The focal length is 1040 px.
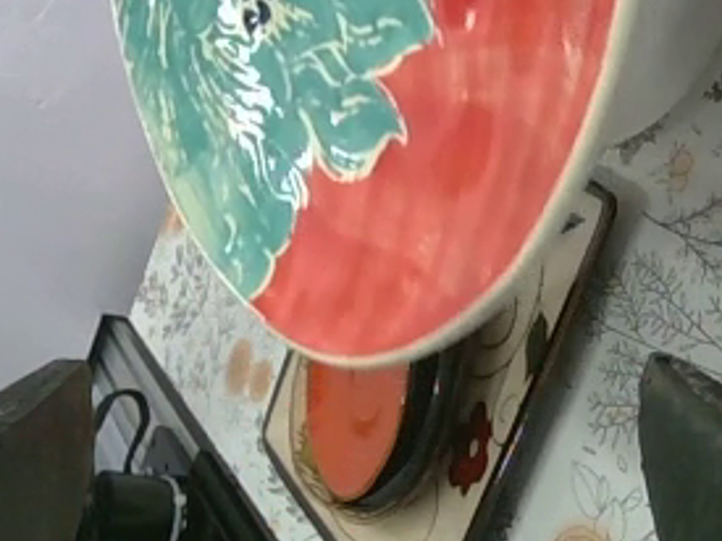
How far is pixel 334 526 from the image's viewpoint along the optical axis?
0.516 m

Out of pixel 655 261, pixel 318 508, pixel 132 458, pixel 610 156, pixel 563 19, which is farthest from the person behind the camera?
pixel 132 458

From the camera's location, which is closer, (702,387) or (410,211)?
(702,387)

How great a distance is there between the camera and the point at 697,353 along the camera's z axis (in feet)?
1.216

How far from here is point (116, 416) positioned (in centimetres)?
88.7

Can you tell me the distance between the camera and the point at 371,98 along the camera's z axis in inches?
9.30

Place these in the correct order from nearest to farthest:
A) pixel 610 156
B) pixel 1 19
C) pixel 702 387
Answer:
pixel 702 387, pixel 610 156, pixel 1 19

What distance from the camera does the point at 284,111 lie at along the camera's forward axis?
269mm

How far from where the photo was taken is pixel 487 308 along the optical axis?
18.6cm

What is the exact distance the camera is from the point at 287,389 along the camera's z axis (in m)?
0.599

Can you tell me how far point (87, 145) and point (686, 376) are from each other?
2.783 feet

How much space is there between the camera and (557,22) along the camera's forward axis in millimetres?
167

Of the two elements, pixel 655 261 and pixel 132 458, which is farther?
pixel 132 458

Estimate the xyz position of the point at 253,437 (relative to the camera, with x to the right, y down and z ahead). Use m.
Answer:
(-0.068, 0.106, 0.660)

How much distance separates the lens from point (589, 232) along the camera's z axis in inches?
16.13

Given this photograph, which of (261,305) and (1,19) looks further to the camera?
(1,19)

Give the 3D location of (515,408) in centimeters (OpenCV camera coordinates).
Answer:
(6.3, 5.6, 42.2)

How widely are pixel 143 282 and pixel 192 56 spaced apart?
0.651 m

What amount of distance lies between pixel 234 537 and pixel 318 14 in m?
0.453

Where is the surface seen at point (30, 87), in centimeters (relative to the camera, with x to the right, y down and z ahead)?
(-28.4, -15.7, 88.5)

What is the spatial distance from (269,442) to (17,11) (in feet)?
1.531

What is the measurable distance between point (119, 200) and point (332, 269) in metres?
0.734

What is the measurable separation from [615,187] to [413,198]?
0.748ft
